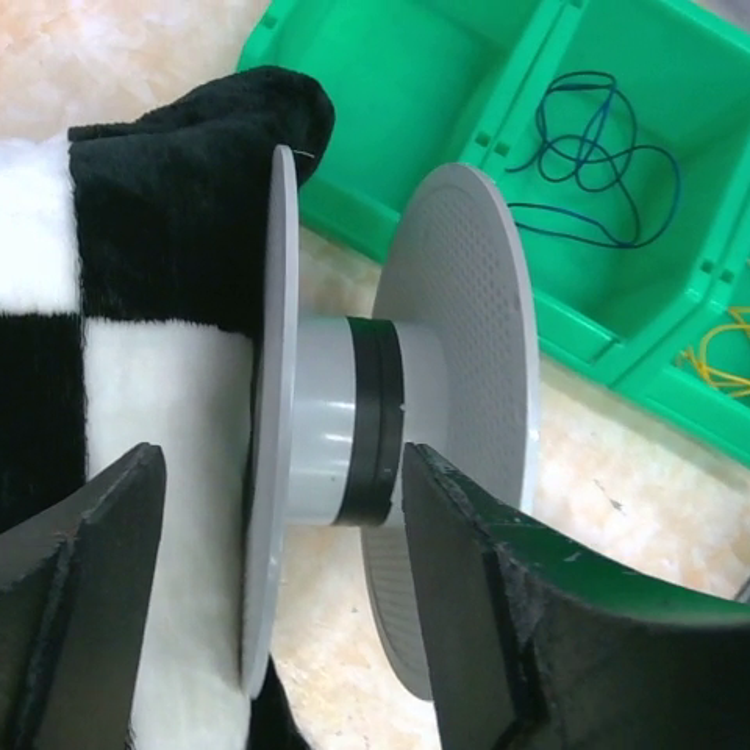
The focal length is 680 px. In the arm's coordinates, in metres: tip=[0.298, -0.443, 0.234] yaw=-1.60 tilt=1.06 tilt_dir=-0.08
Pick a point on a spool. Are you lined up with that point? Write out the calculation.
Spool: at (421, 374)
Spot straight below the gripper: (270, 470)
Error right in the image ≈ 0.055 m
Error up in the image ≈ 0.036 m
Image right, in the arm's axes = (cos(yaw), sin(yaw)) = (cos(-1.60), sin(-1.60)) = (-0.029, -1.000)
Image up, in the arm's axes = (-sin(yaw), cos(yaw)) = (1.000, -0.029)
Move = error right × image right + error up × image up = 0.055 × (-0.029, -1.000) + 0.036 × (1.000, -0.029) = (0.034, -0.056) m
New position = tip + move = (0.298, -0.443) + (0.034, -0.056) = (0.332, -0.499) m
Length of the move = √(0.034² + (-0.056)²) = 0.066 m
Lined up (within 0.02 m)? 0.066 ≥ 0.02, so no
